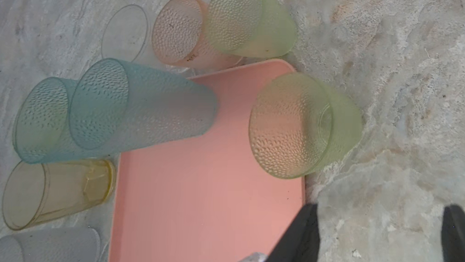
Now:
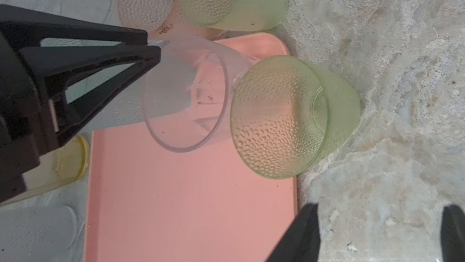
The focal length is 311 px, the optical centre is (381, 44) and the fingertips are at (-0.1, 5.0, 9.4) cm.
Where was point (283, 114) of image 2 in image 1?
[294, 128]
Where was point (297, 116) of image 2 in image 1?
[306, 132]
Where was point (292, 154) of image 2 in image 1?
[301, 162]
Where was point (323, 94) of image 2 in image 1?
[329, 112]
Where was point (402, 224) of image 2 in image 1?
[402, 230]
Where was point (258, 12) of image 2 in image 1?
[272, 40]
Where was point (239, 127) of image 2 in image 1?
[255, 136]
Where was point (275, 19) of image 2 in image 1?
[286, 47]
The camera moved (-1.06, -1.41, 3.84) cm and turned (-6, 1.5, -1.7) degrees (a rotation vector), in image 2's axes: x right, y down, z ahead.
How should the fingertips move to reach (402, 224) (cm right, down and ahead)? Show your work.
Match in image 1: (402, 230)
Lens distortion: small
With the camera's turn undone = (402, 230) rotated by (6, -1.5, 1.7) degrees = (388, 188)
Disparity in y = 188 - 224 = -36 px
Pixels from centre = 188 - 44 = 144 px
Depth = (focal length * move down - pixels from centre * move ahead) / disparity = (311 * (-1.41) - 144 * 3.84) / (-36) = (-438.51 - 552.96) / (-36) = -991.47 / (-36) = 27.5 cm
Right of the camera ~ 1.9 cm
Down from the camera ~ 14.9 cm
Offset = (right, down, depth) - fingertips = (1.9, 14.9, 27.5) - (-0.1, 5.0, 9.4) = (2.0, 9.9, 18.1) cm
Between the fingers? no
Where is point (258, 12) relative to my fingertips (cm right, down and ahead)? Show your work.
Match in image 1: (272, 40)
Lens distortion: small
With the camera's turn undone = (272, 40) rotated by (6, -1.5, 1.7) degrees = (263, 4)
Disparity in y = 4 - 12 = -8 px, too small to triangulate
Depth by eye ~ 28.5 cm
Right of the camera ~ -11.2 cm
Down from the camera ~ -2.8 cm
Offset = (right, down, depth) - fingertips = (-11.2, -2.8, 28.5) - (-0.1, 5.0, 9.4) = (-11.1, -7.8, 19.1) cm
Between the fingers? no
